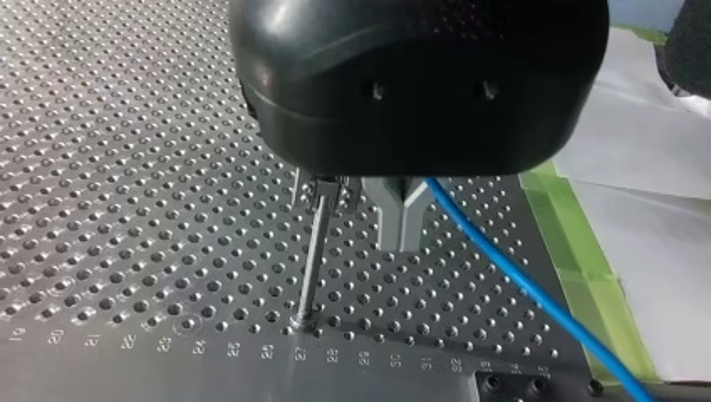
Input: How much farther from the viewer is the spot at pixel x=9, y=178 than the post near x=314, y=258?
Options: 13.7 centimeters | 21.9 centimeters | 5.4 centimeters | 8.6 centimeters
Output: 8.6 centimeters
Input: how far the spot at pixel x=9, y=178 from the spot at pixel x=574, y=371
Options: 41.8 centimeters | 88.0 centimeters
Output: 41.8 centimeters
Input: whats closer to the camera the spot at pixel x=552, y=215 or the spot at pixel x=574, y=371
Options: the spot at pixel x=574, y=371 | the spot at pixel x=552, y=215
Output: the spot at pixel x=574, y=371
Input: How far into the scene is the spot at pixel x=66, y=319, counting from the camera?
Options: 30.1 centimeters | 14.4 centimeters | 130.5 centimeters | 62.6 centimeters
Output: 30.1 centimeters
